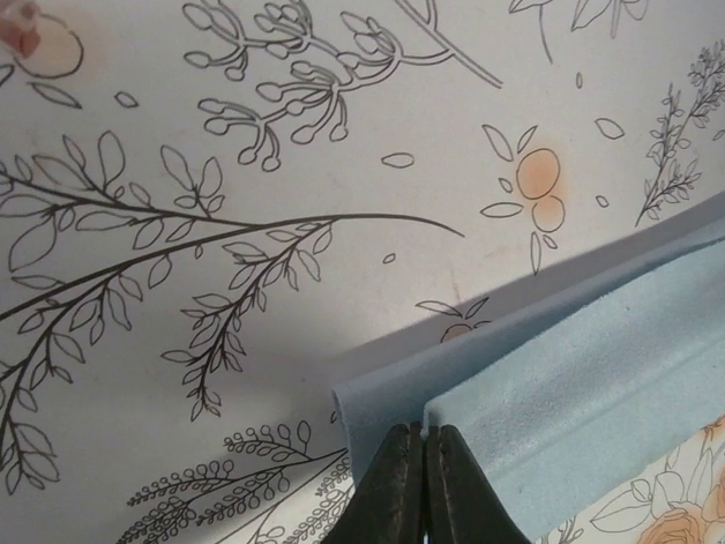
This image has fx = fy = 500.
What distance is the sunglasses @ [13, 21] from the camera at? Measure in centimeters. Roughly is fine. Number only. 8
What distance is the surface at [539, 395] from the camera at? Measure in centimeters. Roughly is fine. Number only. 11
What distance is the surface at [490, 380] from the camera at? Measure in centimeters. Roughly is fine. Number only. 11
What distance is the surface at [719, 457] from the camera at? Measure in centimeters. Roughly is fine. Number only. 16
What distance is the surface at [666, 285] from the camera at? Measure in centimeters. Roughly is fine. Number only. 13
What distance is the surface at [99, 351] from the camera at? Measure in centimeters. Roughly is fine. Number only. 9
